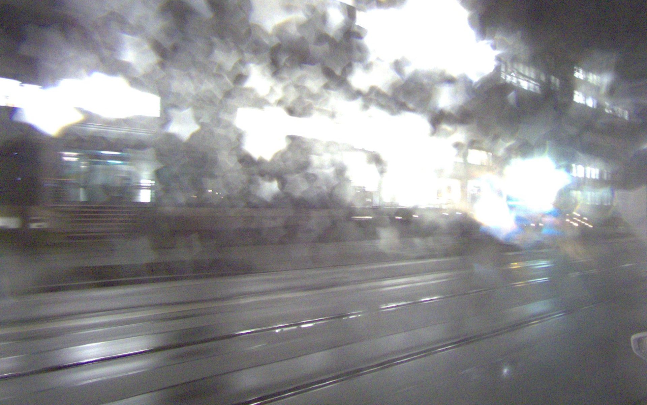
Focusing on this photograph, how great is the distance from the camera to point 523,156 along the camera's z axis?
122 ft

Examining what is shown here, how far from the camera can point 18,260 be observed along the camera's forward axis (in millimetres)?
6526

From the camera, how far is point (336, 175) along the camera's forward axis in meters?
23.0

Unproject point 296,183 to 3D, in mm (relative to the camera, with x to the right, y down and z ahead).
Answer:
(-1951, -1350, 21533)

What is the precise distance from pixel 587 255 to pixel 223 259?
11480 millimetres

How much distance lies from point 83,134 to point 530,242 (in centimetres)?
2108

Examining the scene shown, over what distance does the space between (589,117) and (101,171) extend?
77.2ft

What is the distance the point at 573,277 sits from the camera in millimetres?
7472

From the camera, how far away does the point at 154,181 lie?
56.2ft

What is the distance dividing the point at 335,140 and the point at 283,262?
1459cm

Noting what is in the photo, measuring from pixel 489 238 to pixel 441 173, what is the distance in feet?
57.4

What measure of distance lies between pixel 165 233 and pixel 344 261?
8073 mm

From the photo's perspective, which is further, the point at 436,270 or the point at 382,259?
the point at 382,259

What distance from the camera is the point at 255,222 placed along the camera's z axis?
19865mm

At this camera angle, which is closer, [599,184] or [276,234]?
[276,234]

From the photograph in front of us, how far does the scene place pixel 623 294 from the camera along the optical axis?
6075 mm

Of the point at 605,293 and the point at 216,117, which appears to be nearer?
the point at 605,293

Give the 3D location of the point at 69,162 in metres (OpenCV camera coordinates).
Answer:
(-11.89, -1.89, 15.38)

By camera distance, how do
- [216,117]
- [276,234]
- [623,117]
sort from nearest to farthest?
[216,117], [276,234], [623,117]

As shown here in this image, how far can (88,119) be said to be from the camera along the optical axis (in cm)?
1370

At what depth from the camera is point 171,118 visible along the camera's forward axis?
17.3 meters

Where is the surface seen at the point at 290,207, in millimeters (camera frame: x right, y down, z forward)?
(-2242, 167, 20970)

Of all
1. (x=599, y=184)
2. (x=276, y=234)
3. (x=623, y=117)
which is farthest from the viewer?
(x=599, y=184)
